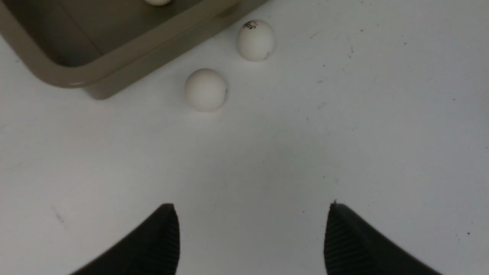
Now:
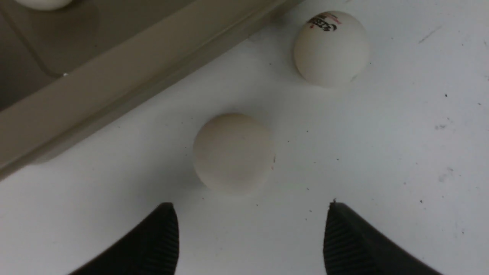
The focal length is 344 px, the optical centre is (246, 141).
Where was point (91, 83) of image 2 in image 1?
[154, 38]
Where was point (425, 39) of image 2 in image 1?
[312, 36]
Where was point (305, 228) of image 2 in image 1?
[246, 130]
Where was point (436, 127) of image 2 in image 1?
[317, 82]
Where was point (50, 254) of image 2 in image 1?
[115, 141]
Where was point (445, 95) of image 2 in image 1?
[323, 65]
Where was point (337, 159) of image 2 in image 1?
[263, 98]
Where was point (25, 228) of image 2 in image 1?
[100, 129]
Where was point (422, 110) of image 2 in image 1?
[310, 73]
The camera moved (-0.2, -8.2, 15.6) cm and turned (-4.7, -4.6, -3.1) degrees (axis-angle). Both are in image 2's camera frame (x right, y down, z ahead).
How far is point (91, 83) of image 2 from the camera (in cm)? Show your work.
Same point in image 1: (154, 38)
Lens distortion: small
Without the rotation = (154, 38) rotated by (4.7, 4.6, 3.1) degrees = (187, 4)
Disparity in x = 187 - 91 = 96 px
Pixels from centre = 187 - 246 = -59 px
Depth = (focal length · move right - pixels from centre · move ahead) / disparity = (344 · (-0.2) - (-59) · 15.6) / 96 = (-68.8 - (-920.4)) / 96 = 851.6 / 96 = 8.9 cm
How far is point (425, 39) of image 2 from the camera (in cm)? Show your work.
Same point in image 1: (312, 36)
Lens distortion: small
Without the rotation = (312, 36) rotated by (4.7, 4.6, 3.1) degrees = (350, 7)
Disparity in x = 350 - 425 = -75 px
Pixels from centre = 350 - 246 = 104 px
Depth = (focal length · move right - pixels from centre · move ahead) / disparity = (344 · (-0.2) - 104 · 15.6) / (-75) = (-68.8 - 1622.4) / (-75) = -1691.2 / (-75) = 22.5 cm
